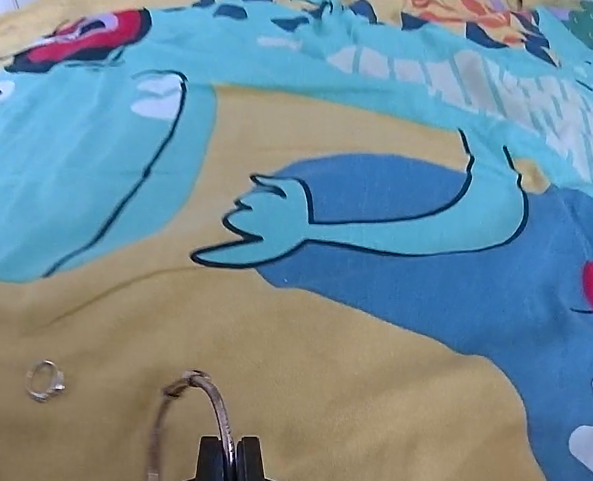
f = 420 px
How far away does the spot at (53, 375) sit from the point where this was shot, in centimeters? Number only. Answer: 16.3
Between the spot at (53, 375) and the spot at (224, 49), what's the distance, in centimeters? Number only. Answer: 33.7
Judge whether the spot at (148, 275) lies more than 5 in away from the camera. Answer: Yep.
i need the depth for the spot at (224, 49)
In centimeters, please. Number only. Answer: 38.5
